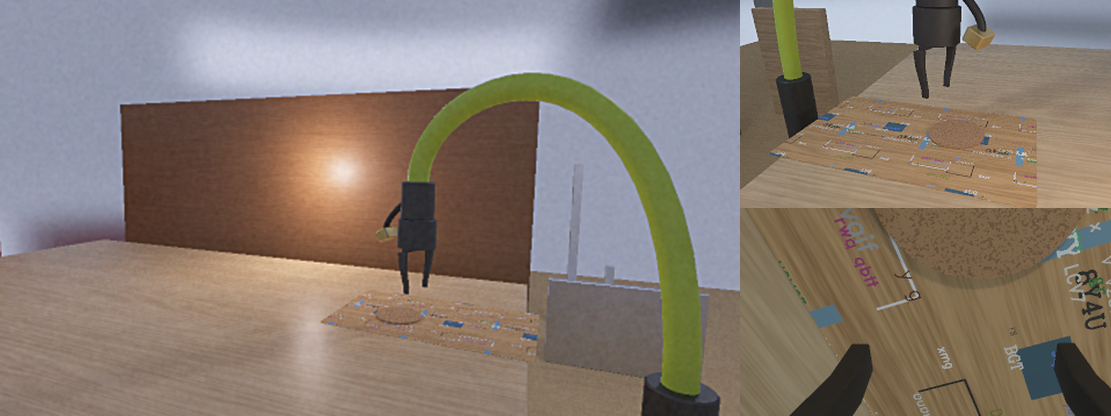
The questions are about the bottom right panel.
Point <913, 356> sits 8.4 inches from the camera.
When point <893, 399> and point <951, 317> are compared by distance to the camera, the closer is point <951, 317>.
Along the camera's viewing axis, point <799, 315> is 8.2 inches out.
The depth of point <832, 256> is 7.4 inches.
